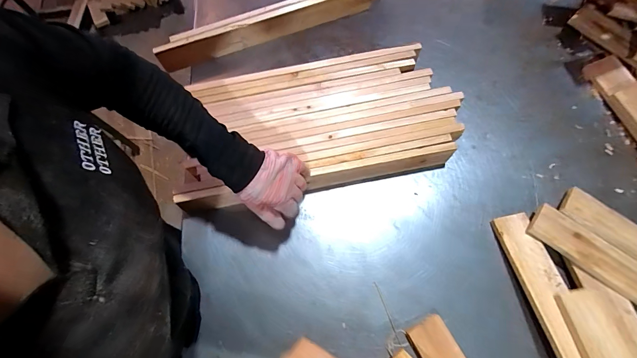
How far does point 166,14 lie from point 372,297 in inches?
70.26

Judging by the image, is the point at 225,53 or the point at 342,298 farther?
the point at 225,53

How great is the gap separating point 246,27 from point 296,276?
513 mm

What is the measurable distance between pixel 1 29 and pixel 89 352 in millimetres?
331

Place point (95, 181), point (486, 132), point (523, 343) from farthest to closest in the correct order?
point (486, 132), point (523, 343), point (95, 181)

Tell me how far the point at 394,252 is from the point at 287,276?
19.3cm

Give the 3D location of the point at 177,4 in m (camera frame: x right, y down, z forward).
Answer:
(-0.737, -0.912, 1.614)

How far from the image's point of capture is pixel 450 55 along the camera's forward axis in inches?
26.87

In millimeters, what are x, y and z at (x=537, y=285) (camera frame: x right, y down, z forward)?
(352, 170, 494)

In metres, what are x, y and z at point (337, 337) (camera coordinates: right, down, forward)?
(0.031, 0.261, 0.505)

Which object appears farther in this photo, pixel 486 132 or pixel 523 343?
pixel 486 132

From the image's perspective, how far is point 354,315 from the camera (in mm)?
515

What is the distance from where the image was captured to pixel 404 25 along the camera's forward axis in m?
0.706

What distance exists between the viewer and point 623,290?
19.03 inches

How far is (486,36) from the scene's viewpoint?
68.3 cm

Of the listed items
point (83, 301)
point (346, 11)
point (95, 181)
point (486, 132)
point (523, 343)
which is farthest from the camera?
point (346, 11)

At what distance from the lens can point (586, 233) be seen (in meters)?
0.512

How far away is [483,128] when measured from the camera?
62.0 centimetres

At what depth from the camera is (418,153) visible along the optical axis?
1.797ft

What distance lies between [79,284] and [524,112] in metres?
0.741

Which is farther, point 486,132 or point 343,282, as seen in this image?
point 486,132

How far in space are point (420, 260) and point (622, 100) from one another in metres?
0.506

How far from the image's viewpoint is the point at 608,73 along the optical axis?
0.629 meters
